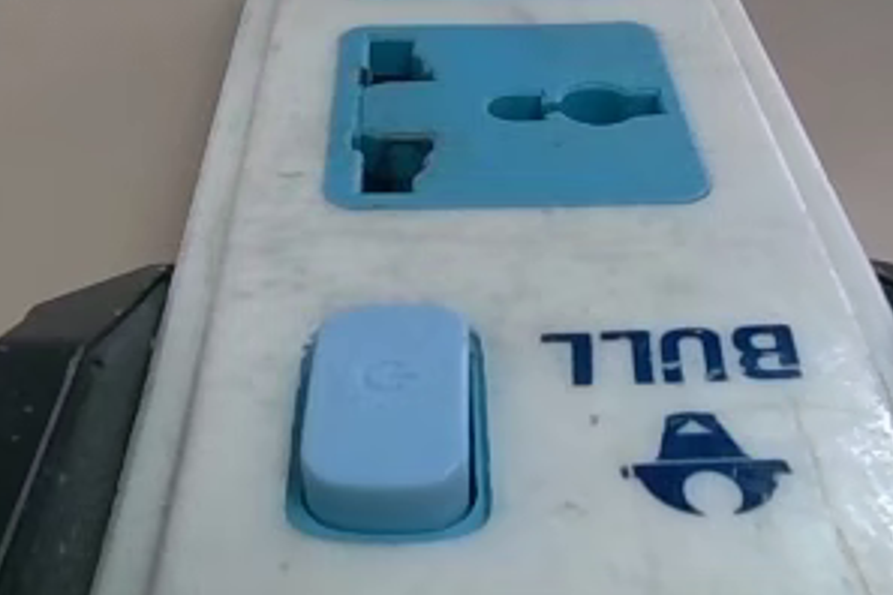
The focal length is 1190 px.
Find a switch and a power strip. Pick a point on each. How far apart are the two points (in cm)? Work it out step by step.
Switch: pixel (386, 455), depth ≈ 7.1 cm
Power strip: pixel (554, 560), depth ≈ 6.9 cm
Gap across the image ≈ 1.1 cm
Depth gap = 7.1 - 6.9 = 0.2 cm
Distance = sqrt(gap across the image^2 + depth gap^2) = sqrt(1.1^2 + 0.2^2) = 1.1 cm
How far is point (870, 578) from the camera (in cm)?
6.7
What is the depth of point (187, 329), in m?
0.09
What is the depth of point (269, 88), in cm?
11.9
